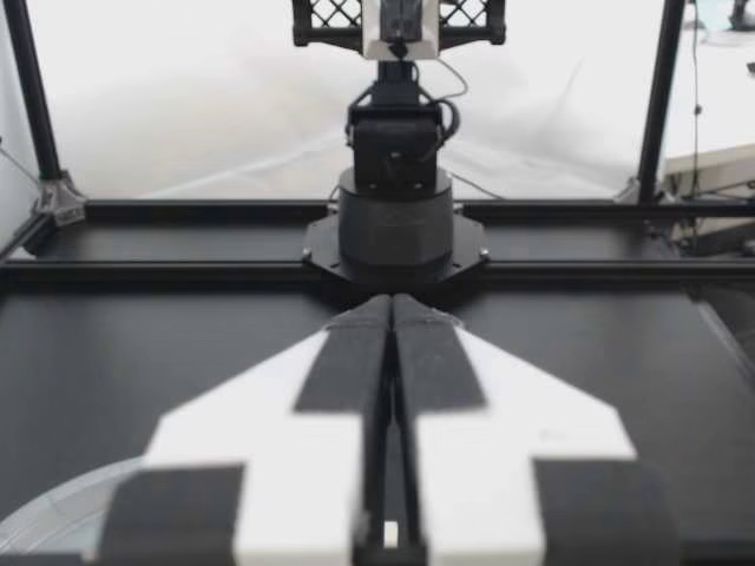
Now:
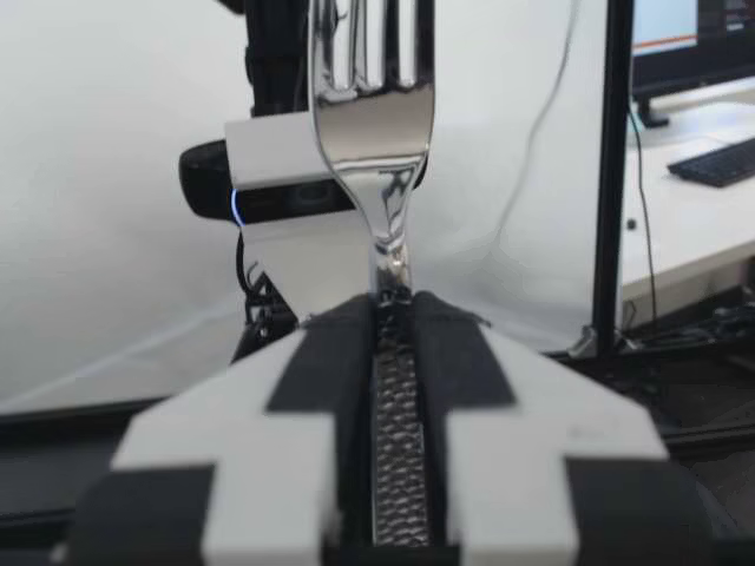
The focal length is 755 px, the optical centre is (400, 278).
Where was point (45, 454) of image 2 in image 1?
[178, 229]
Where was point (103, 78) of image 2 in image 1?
out of view
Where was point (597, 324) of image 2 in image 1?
[641, 175]
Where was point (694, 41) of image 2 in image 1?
out of view
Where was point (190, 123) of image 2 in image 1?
out of view
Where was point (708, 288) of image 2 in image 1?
[754, 172]
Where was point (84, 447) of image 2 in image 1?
[207, 227]
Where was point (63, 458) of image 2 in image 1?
[191, 232]
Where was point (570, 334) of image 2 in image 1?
[616, 183]
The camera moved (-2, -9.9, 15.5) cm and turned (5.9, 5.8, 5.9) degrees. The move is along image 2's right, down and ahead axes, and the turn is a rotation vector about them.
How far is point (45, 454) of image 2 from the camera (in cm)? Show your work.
Match in image 1: (178, 229)
Lens distortion: small
Without the rotation = (178, 229) rotated by (-5.9, -5.8, -5.9) degrees = (92, 334)
Parallax in y = 334 - 454 = -120 px
Pixels from centre = 334 - 278 = 56 px
Depth = (focal length * move down - pixels from centre * move ahead) / parallax = (755 * (-9.9) - 56 * 15.5) / (-120) = (-7474.5 - 868) / (-120) = -8342.5 / (-120) = 69.5 cm
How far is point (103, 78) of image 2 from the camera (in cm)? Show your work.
Match in image 1: out of view, so can't triangulate
Depth by eye ~ 72.9 cm
